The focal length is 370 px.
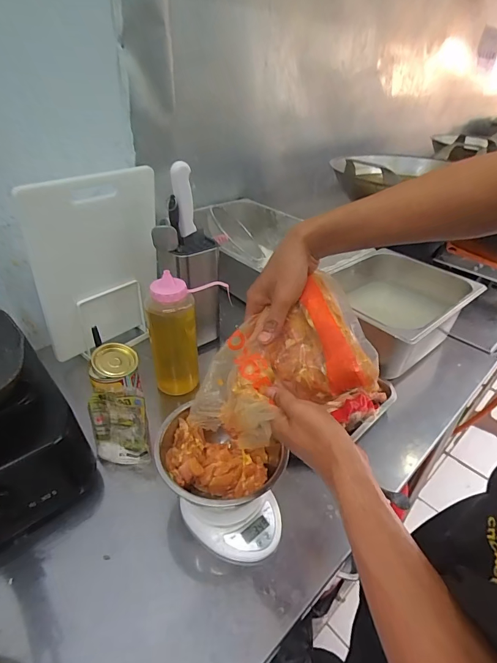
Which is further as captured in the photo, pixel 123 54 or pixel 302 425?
pixel 123 54

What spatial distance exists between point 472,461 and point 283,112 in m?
1.715

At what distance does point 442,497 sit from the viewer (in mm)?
1496

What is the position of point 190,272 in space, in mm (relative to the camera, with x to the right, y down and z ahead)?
(-114, -117, 734)

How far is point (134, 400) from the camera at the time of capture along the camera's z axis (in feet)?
1.799

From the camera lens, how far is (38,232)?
648mm

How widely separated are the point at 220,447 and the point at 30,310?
58.7 centimetres

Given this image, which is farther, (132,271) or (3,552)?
(132,271)

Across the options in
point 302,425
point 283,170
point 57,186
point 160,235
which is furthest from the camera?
point 283,170

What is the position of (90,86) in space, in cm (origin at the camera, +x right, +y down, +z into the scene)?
(-32.0, -49.6, 75.1)

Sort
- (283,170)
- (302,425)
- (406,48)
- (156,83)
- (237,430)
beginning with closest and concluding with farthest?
(302,425) → (237,430) → (156,83) → (283,170) → (406,48)

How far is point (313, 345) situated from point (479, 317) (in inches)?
30.21

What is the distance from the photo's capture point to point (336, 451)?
0.348 meters

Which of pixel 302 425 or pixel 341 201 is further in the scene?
pixel 341 201

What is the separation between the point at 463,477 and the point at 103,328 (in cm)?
152.4

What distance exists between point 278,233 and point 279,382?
0.834 m

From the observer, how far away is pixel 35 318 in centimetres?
84.8

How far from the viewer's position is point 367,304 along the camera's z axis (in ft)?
3.072

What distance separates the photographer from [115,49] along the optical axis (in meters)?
0.745

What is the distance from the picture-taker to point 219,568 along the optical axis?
565 millimetres

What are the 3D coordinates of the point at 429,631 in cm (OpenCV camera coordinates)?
(11.9, 19.8, 24.5)

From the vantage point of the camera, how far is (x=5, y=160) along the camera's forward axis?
0.747m

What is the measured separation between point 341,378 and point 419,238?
18.0cm
